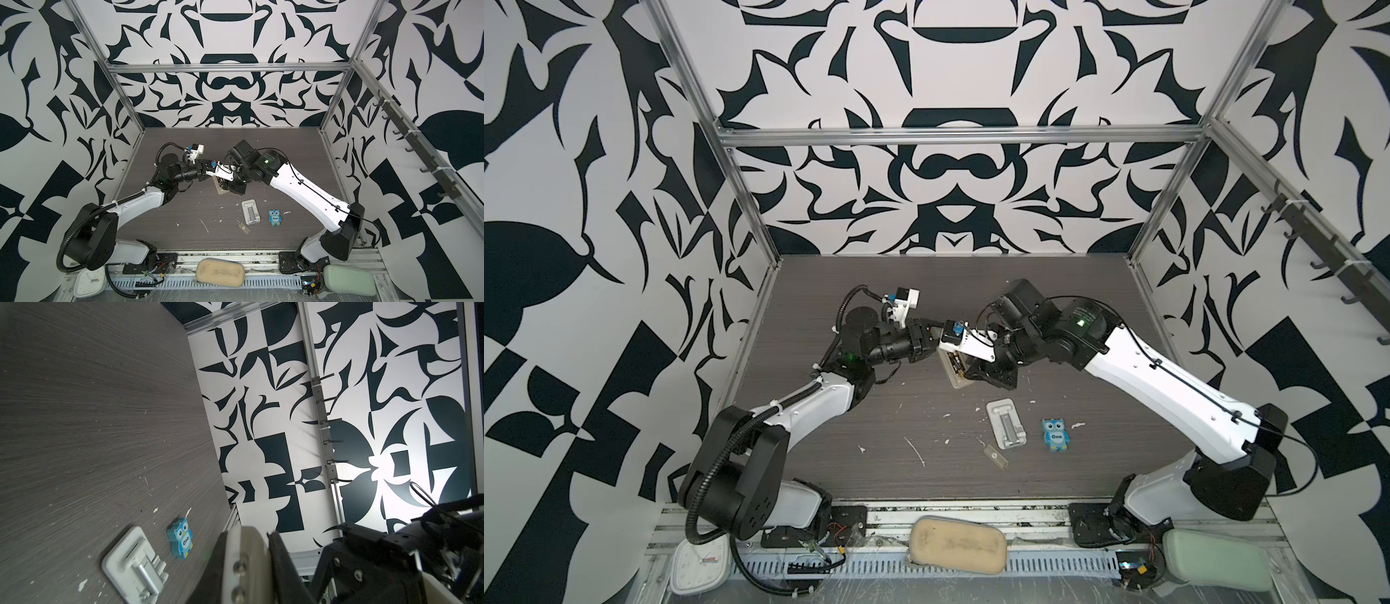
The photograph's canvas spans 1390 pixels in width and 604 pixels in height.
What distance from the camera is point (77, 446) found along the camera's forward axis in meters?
0.226

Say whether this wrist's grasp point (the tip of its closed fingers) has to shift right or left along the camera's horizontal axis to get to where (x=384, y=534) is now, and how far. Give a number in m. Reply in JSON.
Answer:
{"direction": "right", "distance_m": 0.124}

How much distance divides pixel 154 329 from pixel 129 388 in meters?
0.218

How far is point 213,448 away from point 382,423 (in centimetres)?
66.0

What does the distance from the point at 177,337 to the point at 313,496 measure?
77.3cm

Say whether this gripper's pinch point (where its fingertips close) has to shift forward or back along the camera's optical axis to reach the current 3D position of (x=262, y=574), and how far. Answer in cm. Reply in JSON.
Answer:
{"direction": "back", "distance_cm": 2.8}

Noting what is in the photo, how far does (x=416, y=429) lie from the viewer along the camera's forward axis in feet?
2.078

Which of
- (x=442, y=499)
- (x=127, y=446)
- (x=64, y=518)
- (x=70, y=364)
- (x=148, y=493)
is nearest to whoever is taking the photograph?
(x=64, y=518)

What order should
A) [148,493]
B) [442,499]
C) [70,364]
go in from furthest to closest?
[442,499]
[148,493]
[70,364]

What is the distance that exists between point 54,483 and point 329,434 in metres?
0.714

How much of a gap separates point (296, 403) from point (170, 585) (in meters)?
0.653

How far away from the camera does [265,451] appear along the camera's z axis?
0.734 m

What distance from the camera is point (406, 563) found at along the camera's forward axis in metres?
0.131

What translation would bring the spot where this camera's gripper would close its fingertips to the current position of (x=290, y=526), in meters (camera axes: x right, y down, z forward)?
(0.193, 0.291, 0.675)

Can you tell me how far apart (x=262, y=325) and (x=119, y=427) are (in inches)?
24.42

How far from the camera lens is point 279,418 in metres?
0.705

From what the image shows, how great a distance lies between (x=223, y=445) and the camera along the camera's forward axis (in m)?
0.759

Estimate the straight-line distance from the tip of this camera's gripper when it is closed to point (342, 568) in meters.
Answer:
0.120

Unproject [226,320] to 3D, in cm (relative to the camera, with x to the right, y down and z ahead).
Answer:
(-8.4, -47.1, 67.5)

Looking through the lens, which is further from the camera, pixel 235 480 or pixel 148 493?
pixel 235 480

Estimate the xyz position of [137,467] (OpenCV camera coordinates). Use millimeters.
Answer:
(-204, 37, 313)

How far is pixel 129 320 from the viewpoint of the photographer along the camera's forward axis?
366 millimetres

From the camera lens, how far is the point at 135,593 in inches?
9.99

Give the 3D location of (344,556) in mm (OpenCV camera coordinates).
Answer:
(89, 95, 156)

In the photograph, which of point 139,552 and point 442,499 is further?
point 442,499

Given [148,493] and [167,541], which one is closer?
[148,493]

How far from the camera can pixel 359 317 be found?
0.612 m
